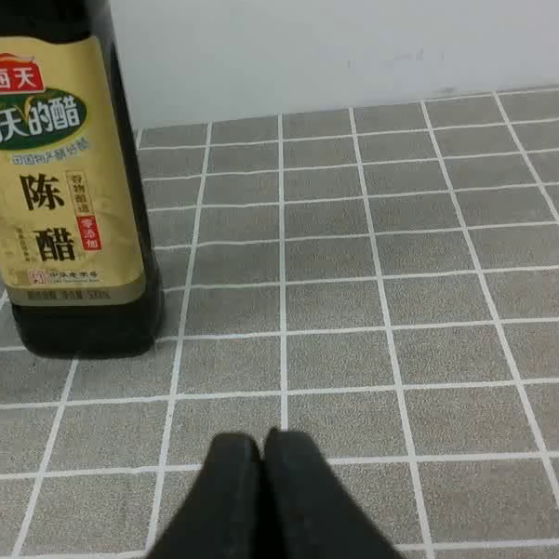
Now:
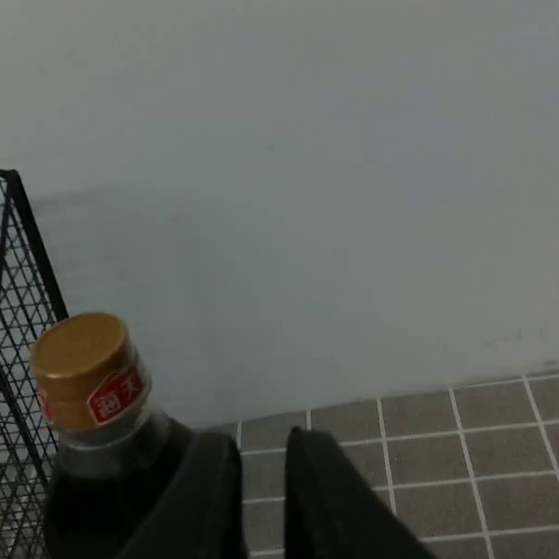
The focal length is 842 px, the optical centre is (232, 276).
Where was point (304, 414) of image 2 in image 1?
[205, 127]
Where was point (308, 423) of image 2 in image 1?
[208, 131]
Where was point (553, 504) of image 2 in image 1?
[433, 179]
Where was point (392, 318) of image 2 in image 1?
[298, 20]
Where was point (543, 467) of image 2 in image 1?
[428, 156]
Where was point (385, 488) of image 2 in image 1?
[275, 171]
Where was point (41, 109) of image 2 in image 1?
out of view
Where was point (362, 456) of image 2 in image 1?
[257, 151]
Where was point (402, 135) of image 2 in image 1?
out of view
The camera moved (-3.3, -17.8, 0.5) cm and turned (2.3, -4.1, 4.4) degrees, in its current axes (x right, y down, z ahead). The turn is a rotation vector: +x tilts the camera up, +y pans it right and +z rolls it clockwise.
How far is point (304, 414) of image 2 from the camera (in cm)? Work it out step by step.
In image 1: (205, 127)
Lens distortion: small
Corrected for the turn = (205, 127) rotated by (-2.3, 4.1, -4.4) degrees = (255, 162)
Disparity in y = 162 - 414 = -252 px
Pixels from centre = 162 - 276 = -114 px
Depth = (focal length × move down - pixels from centre × move ahead) / disparity = (842 × (-17.8) - (-114) × 0.5) / (-252) = (-14987.6 - (-57)) / (-252) = -14930.6 / (-252) = 59.2 cm
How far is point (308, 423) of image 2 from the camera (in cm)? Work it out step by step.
In image 1: (208, 131)
Lens distortion: small
Corrected for the turn = (208, 131) rotated by (-2.3, 4.1, -4.4) degrees = (258, 165)
Disparity in y = 165 - 423 = -258 px
Pixels from centre = 165 - 276 = -111 px
Depth = (focal length × move down - pixels from centre × move ahead) / disparity = (842 × (-17.8) - (-111) × 0.5) / (-258) = (-14987.6 - (-55.5)) / (-258) = -14932.1 / (-258) = 57.9 cm
